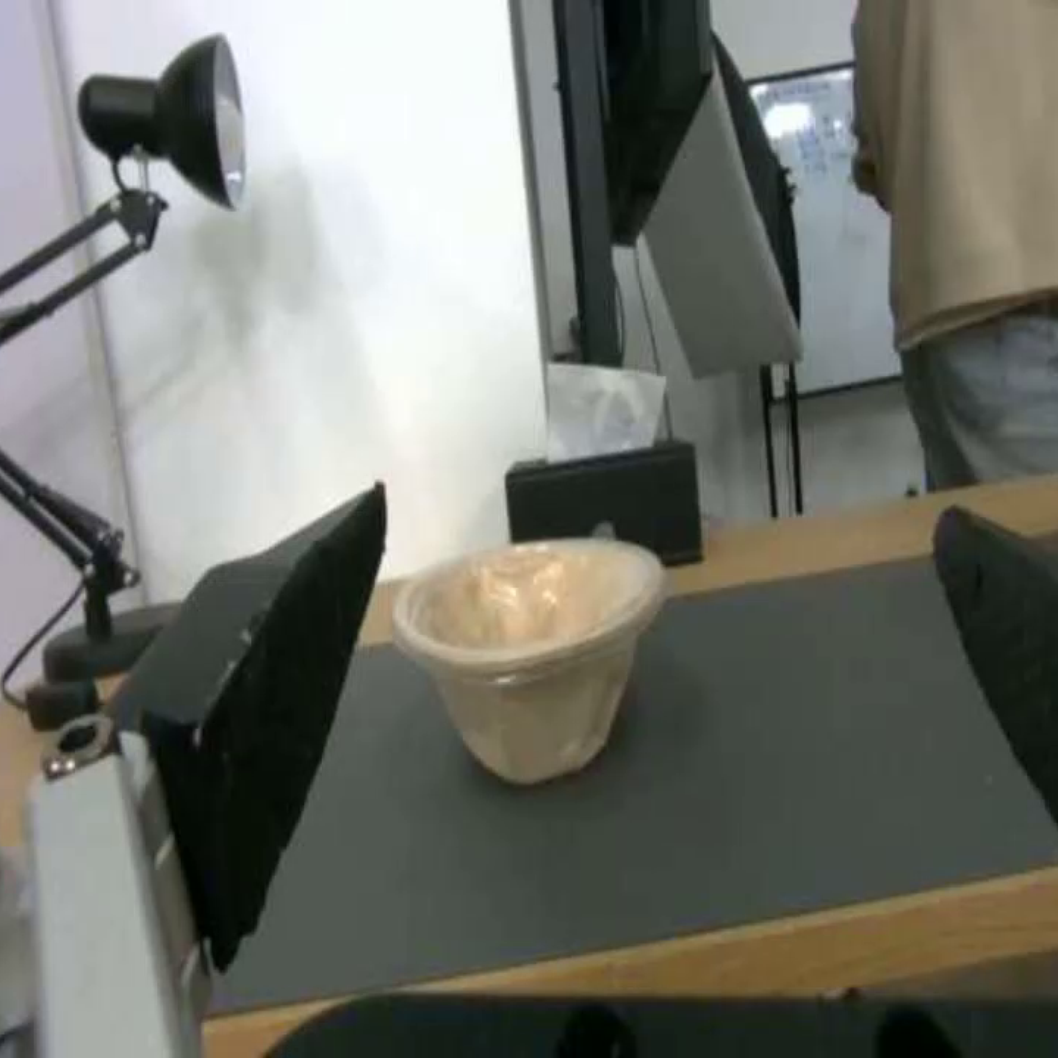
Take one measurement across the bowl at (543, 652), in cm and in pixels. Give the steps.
Real span ≈ 13.8 cm
Edges: (400, 594), (626, 686)
Apparent span = √((626 − 400)² + (686 − 594)²) = 244 px
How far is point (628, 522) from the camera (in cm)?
74.4
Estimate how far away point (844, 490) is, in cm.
299.7
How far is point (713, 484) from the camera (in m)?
3.050
